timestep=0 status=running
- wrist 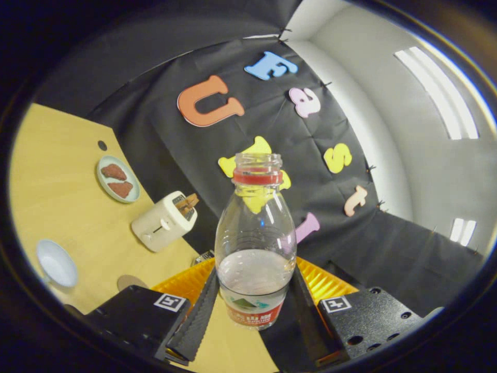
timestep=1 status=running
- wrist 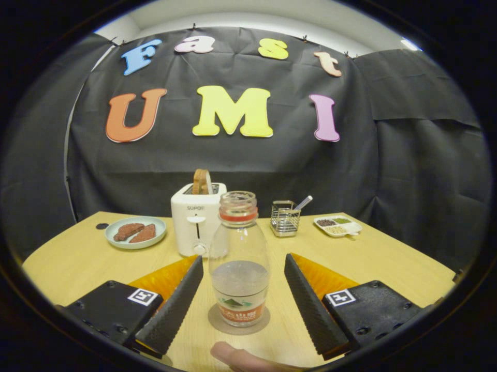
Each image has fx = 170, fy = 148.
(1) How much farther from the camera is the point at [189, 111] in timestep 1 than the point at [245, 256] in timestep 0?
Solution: 542 millimeters
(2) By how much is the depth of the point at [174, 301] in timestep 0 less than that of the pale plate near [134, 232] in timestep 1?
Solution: 345 millimeters
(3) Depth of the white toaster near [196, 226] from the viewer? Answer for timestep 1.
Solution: 323 millimeters
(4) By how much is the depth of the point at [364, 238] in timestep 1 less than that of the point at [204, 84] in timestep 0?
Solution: 331 millimeters
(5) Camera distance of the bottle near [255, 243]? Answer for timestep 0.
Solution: 96 millimeters
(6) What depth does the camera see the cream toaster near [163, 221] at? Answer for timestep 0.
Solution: 405 millimeters
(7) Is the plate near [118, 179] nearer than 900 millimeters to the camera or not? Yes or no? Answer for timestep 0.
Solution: yes
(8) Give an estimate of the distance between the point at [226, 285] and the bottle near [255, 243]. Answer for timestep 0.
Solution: 45 millimeters
